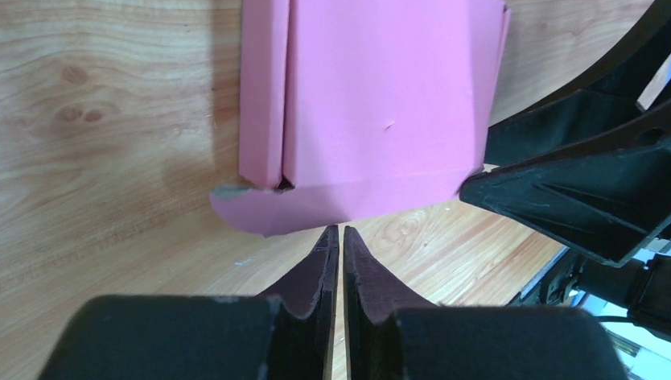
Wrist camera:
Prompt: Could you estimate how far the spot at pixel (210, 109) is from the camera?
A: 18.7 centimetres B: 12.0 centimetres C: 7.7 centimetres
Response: B

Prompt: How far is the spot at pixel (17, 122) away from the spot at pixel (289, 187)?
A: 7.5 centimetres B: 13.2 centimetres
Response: A

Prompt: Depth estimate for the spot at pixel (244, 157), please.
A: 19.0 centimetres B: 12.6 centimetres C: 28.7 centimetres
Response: B

